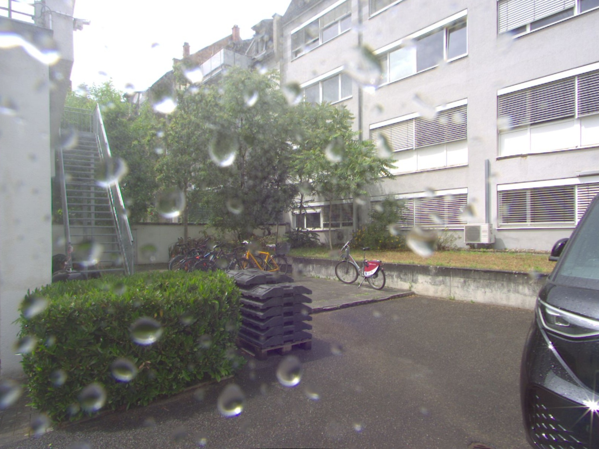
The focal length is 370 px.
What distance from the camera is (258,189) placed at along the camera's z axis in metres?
13.9

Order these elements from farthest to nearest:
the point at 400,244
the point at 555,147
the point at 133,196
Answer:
the point at 133,196 > the point at 400,244 > the point at 555,147

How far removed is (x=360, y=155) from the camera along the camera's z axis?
12.9 meters

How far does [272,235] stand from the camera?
736 inches

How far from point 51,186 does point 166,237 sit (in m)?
12.3

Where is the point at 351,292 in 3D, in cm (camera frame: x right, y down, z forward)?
(123, 153, 865)

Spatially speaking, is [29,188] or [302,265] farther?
[302,265]

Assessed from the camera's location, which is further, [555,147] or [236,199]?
[236,199]

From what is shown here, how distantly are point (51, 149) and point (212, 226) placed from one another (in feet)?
36.8

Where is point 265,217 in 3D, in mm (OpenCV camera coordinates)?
(-1287, -234, 14031)

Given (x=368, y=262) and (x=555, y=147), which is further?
(x=555, y=147)

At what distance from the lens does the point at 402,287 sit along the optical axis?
351 inches

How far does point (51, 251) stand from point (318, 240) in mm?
11847

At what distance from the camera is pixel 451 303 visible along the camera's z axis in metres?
7.78

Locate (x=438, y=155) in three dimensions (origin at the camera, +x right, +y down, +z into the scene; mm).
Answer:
(5338, -2531, 14230)

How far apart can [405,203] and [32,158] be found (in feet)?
38.7

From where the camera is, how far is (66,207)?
25.7 ft

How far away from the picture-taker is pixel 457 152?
13701mm

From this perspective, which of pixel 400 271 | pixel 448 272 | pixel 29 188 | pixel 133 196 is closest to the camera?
pixel 29 188

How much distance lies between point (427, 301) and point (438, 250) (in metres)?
5.20

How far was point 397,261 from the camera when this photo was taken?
993 centimetres

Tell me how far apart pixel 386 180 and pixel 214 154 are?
7448mm

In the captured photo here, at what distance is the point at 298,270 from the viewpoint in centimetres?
1172
